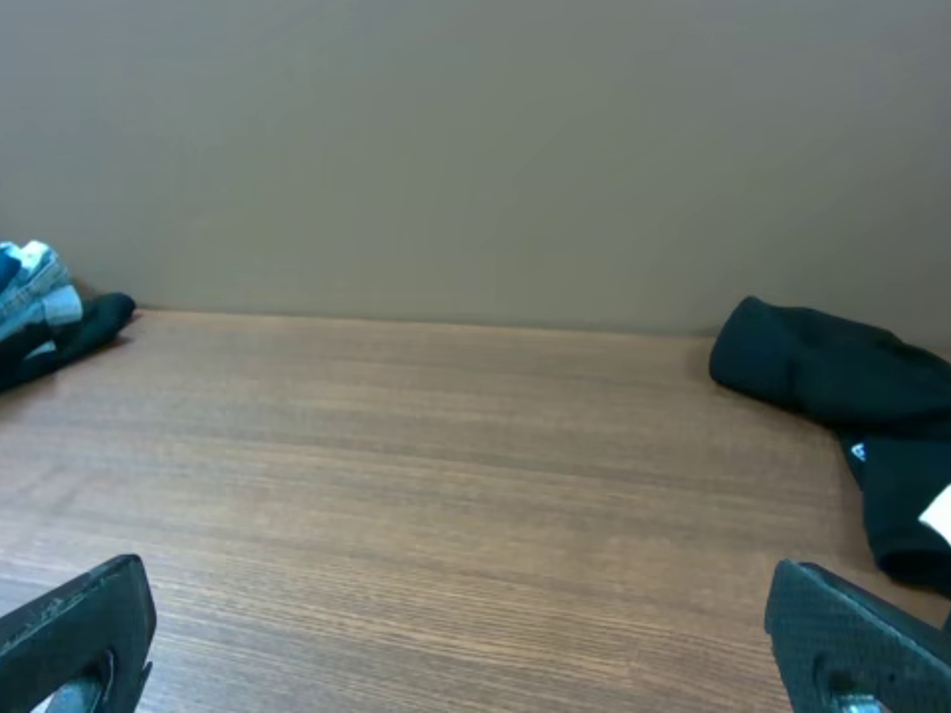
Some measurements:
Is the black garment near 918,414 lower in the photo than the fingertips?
no
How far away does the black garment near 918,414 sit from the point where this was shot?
39.7 cm
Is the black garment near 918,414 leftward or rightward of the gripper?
right
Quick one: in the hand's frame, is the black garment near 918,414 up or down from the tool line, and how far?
down 12.8 cm
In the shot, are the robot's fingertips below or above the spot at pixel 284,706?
above
